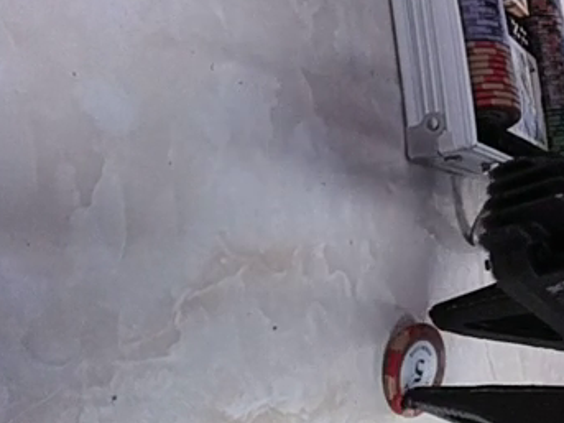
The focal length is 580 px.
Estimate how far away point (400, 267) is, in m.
0.239
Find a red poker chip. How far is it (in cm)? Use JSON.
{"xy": [415, 354], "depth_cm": 23.5}
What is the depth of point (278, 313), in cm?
18.1
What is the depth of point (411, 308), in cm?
24.3
